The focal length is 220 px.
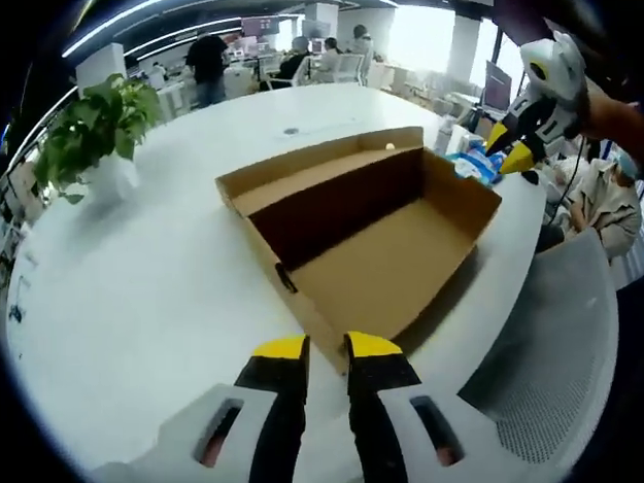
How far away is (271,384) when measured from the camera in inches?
2.43

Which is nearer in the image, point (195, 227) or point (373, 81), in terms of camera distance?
point (195, 227)

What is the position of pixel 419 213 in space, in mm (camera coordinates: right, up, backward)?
(158, 45, -325)

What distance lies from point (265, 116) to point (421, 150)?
52.0 cm

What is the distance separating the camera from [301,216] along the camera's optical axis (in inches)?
9.27

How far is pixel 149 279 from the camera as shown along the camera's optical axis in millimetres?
237

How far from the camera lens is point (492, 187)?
403 millimetres

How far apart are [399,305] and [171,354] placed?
0.890 ft

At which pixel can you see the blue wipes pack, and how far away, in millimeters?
[475,164], 402 millimeters

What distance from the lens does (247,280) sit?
0.818 feet

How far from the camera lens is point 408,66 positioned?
3237 mm

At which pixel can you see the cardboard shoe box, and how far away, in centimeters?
(367,230), 29.8 centimeters

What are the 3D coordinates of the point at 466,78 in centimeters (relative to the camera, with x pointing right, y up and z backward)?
(279.3, 318.0, -262.2)

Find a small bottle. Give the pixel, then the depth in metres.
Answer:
(445, 135), 0.382 metres

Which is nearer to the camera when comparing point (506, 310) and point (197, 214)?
point (506, 310)

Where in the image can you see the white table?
(125, 291)

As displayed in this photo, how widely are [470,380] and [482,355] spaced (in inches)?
1.40

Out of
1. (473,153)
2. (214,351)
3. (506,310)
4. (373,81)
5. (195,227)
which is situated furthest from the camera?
(373,81)

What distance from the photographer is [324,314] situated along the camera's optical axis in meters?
0.223

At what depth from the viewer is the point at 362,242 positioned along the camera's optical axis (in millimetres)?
285

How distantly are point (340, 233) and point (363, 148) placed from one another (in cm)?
22.8
